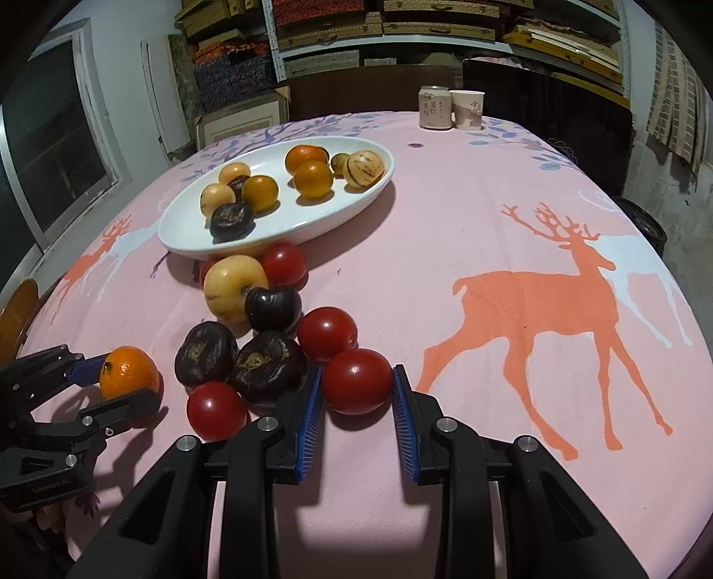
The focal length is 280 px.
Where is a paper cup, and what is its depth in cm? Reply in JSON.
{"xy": [466, 101], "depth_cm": 38.6}
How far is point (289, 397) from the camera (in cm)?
9.6
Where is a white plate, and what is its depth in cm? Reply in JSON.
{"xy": [184, 234], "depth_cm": 23.9}
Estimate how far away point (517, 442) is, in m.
0.066
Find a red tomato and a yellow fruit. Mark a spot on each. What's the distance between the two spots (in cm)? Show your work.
Red tomato: pixel (357, 378), depth ~ 10.6 cm
Yellow fruit: pixel (261, 188), depth ~ 23.1 cm
Offset in the image plane ~ 16.5 cm
Depth offset = 23.1 - 10.6 = 12.5 cm
Distance = sqrt(offset in the image plane**2 + depth offset**2) = sqrt(16.5**2 + 12.5**2) = 20.7 cm
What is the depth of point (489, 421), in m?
0.110
